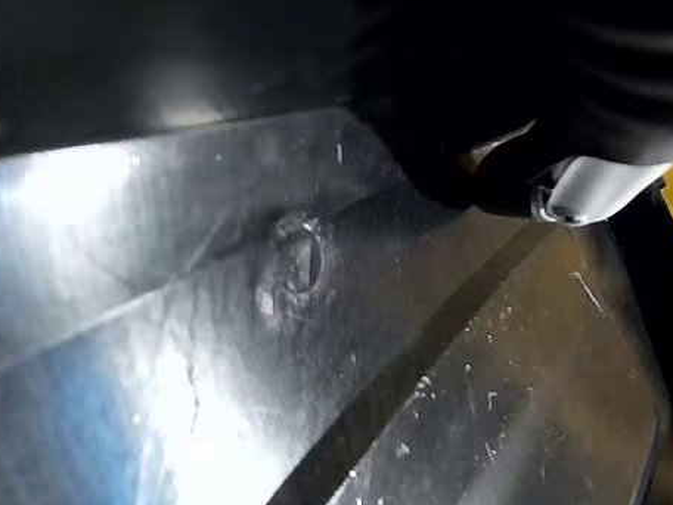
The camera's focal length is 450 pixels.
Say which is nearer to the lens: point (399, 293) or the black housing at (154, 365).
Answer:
It looks like the black housing at (154, 365) is nearer.
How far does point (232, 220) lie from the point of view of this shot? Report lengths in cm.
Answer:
Roughly 6.7 centimeters from the viewpoint.
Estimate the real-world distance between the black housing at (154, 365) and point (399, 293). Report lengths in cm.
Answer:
About 5.1 centimeters apart.
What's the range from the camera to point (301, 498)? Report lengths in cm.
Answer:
I'd say 6.5 centimeters.
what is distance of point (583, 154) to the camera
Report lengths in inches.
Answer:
It's about 2.7 inches away.
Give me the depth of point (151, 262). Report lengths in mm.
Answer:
It's 59 millimeters away.
